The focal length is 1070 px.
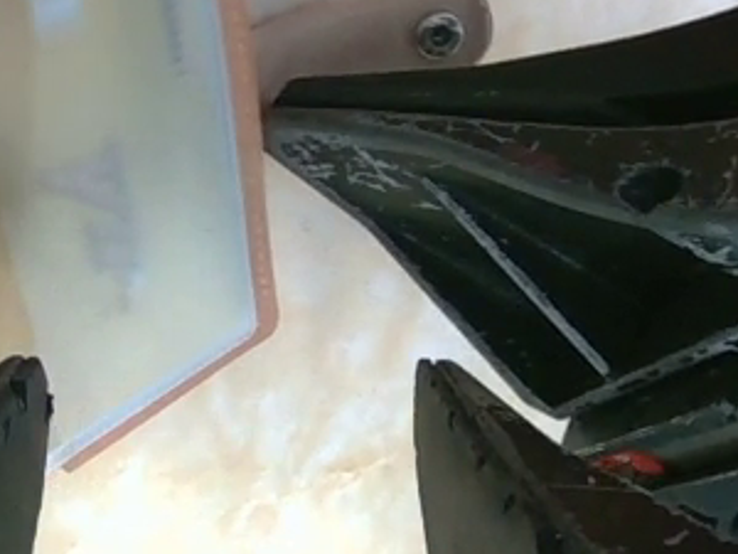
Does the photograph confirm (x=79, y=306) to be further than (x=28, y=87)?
Yes

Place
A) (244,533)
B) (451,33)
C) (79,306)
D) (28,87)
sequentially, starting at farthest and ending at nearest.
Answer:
(244,533)
(451,33)
(79,306)
(28,87)

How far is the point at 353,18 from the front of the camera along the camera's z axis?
22.0 centimetres

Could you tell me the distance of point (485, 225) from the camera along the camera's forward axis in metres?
0.193

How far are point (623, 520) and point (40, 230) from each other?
0.107 meters

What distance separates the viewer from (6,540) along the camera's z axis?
0.116 metres

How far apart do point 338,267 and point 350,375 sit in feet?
0.102

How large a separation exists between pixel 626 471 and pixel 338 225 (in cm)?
8.4

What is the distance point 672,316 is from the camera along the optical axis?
7.21 inches

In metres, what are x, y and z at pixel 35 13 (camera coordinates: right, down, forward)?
(-0.050, -0.039, 0.153)

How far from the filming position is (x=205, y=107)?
0.187m

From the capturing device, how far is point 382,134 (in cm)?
18.7

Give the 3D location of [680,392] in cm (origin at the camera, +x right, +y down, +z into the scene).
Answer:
(4.9, 1.8, 17.9)

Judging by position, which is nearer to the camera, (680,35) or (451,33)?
(680,35)

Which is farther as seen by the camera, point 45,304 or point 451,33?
point 451,33

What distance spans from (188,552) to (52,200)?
9.9 centimetres

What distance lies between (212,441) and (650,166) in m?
0.113

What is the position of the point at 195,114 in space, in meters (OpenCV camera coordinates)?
(-0.031, -0.029, 0.186)

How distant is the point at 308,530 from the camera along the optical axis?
0.268 metres

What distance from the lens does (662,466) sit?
19.1 cm

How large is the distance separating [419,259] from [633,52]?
0.058m

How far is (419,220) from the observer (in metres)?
0.205

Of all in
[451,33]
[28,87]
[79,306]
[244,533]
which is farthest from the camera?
[244,533]
